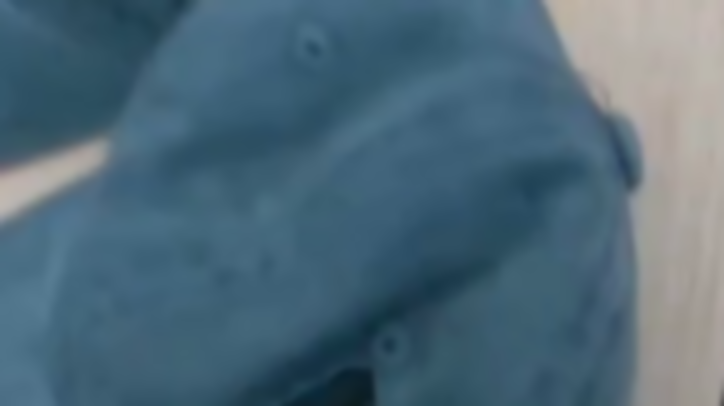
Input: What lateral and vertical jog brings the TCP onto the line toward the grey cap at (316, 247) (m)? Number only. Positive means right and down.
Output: [-0.039, -0.014]
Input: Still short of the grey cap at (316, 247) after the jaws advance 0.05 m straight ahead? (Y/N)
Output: N.
